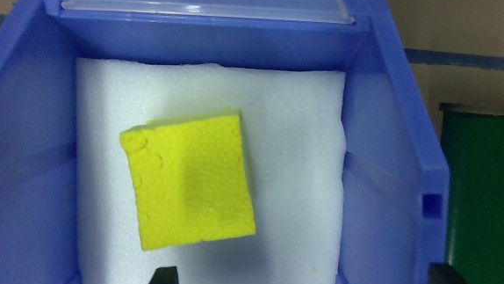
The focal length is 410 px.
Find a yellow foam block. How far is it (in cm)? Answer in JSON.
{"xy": [187, 161], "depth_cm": 20.0}
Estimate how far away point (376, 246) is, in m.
0.208
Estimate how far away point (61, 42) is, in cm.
23.2
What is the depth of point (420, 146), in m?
0.167
